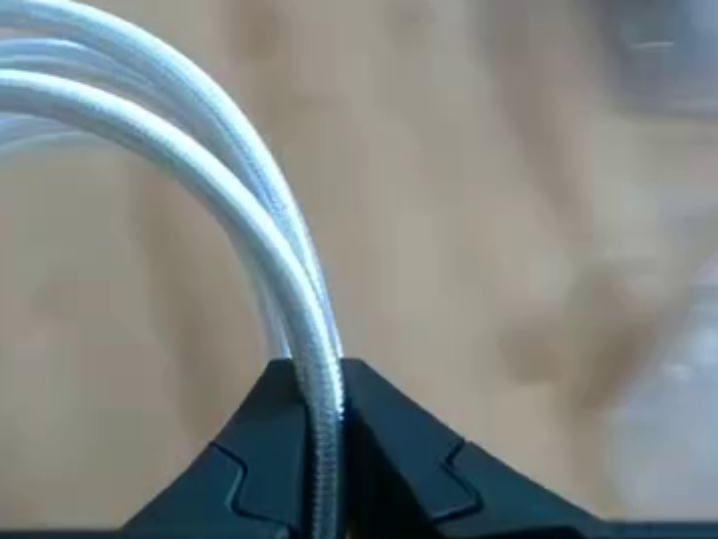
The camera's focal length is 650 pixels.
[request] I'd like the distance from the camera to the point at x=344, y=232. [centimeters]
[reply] 22.6 cm
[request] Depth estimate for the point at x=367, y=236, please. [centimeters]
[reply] 23.0 cm
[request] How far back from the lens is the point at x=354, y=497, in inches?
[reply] 3.6 in
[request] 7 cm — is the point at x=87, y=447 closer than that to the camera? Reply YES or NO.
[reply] NO
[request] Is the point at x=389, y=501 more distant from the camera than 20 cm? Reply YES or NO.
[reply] NO
